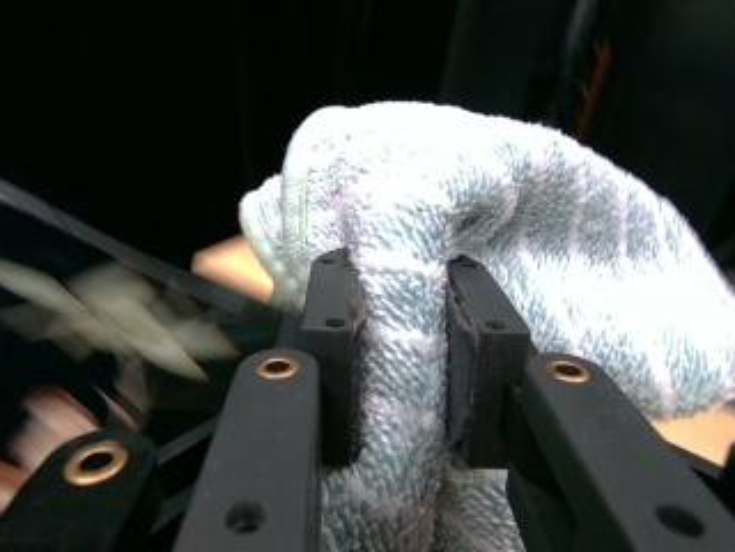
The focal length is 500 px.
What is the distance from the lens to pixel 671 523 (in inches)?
1.98

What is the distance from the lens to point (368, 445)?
8.6 cm

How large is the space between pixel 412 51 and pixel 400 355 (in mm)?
1349

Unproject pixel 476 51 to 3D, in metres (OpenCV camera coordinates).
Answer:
(0.278, -0.571, 1.277)

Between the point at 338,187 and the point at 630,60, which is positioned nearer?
the point at 338,187

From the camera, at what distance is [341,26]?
4.041 ft

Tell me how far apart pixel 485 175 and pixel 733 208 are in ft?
5.269

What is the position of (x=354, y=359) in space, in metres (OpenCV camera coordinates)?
(-0.002, 0.014, 0.081)

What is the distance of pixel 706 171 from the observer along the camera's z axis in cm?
131.1

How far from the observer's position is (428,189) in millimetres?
97

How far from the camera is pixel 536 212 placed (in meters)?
0.118

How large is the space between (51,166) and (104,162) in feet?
0.321

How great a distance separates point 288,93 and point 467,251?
1.238 metres

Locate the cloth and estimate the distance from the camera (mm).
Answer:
(403, 355), 89 mm

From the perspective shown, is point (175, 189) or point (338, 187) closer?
point (338, 187)

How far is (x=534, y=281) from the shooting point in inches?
4.63

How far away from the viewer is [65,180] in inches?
37.85

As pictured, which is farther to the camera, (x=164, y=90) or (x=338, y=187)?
(x=164, y=90)
